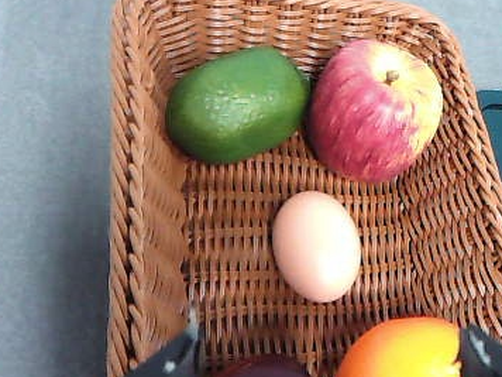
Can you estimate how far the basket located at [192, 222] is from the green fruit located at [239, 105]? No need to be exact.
7 centimeters

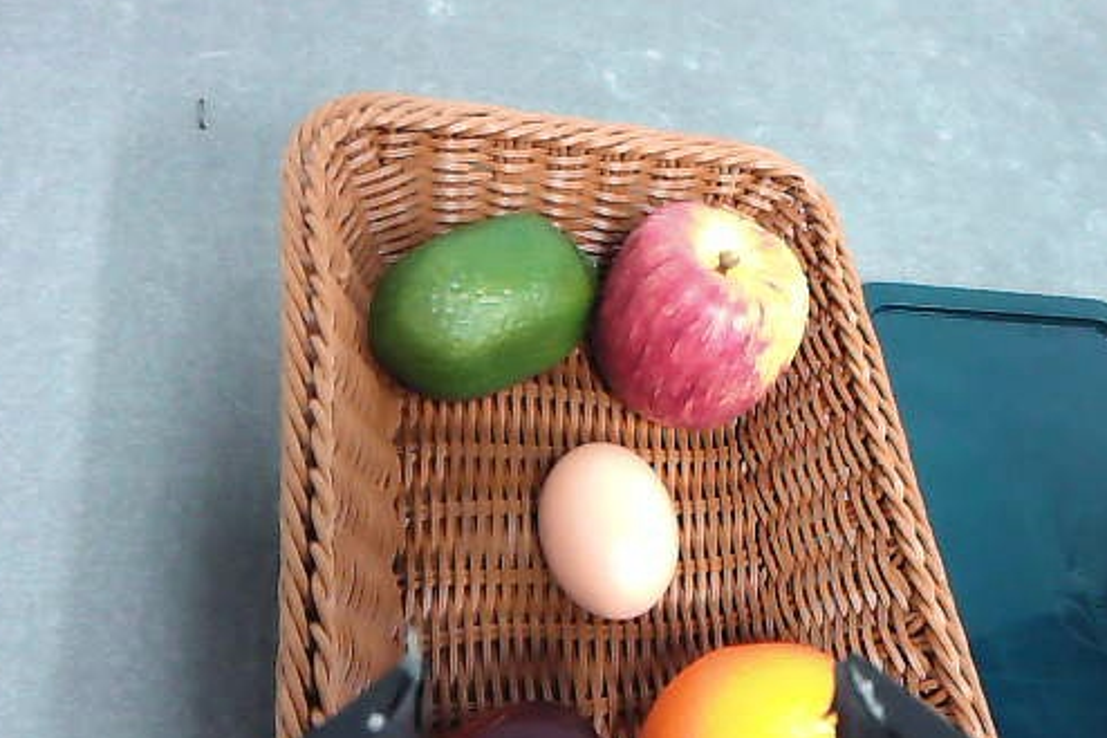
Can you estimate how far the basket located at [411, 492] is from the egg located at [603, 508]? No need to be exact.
7 centimeters

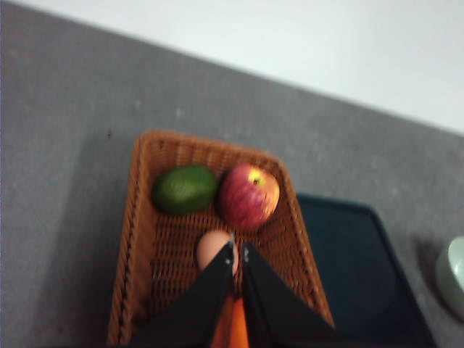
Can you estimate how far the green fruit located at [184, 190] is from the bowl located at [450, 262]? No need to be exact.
40 centimeters

